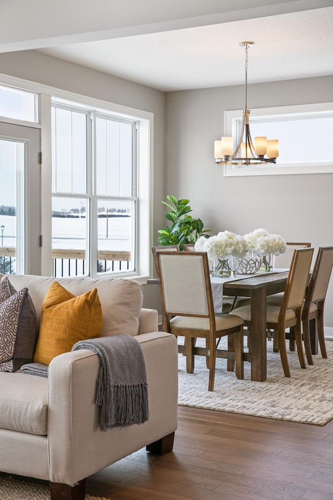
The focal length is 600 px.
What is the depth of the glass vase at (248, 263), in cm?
521.9
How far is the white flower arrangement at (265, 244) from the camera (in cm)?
522.7
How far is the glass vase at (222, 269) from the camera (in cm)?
500.8
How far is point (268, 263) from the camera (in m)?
5.551
